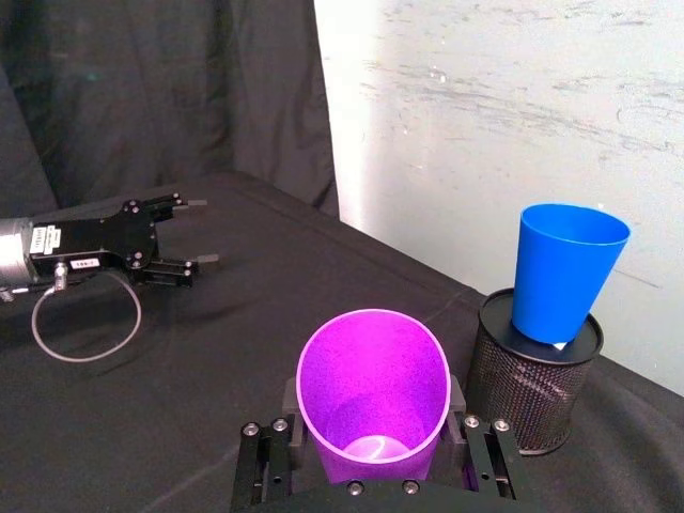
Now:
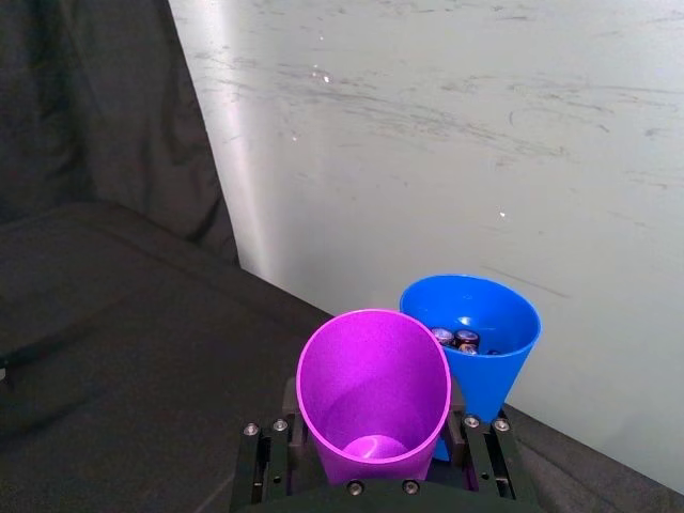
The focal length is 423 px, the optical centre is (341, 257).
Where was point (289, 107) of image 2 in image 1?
[404, 103]
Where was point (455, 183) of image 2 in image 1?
[556, 175]
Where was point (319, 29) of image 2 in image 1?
[441, 34]
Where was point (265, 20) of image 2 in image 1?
[392, 27]
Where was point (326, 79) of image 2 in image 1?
[442, 79]
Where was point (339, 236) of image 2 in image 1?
[436, 223]
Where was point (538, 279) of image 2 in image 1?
[631, 269]
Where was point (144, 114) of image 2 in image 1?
[281, 104]
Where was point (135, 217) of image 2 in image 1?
[268, 187]
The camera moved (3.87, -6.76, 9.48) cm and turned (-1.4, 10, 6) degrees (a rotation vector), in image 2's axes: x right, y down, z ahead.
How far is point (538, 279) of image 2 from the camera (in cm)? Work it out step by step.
Match in image 1: (631, 269)
Lens distortion: small
Corrected for the turn = (631, 269) rotated by (1.4, -10, -6) degrees = (533, 234)
Parallax in y = 234 - 279 = -45 px
Pixels from centre = 234 - 257 = -23 px
Depth = (focal length * move down - pixels from centre * move ahead) / parallax = (423 * (-6.76) - (-23) * 9.48) / (-45) = (-2859.48 - (-218.04)) / (-45) = -2641.44 / (-45) = 58.7 cm
